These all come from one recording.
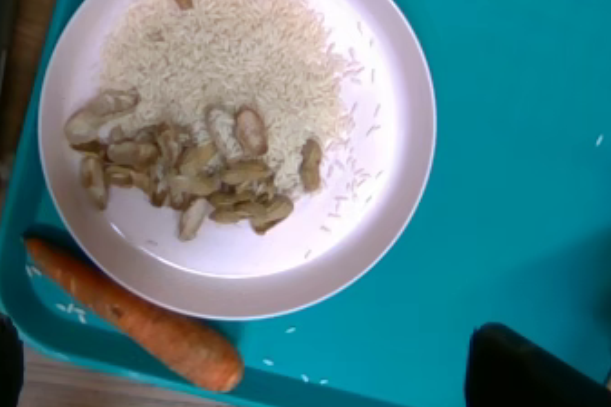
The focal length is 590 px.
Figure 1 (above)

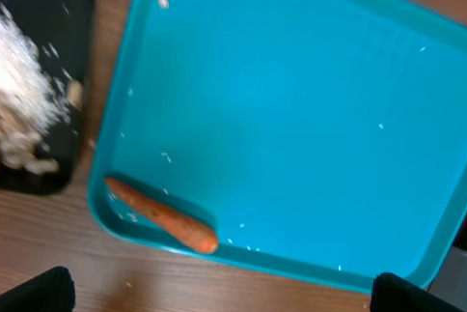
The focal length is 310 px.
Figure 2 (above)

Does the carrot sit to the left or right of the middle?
left
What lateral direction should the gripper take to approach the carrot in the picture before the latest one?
left
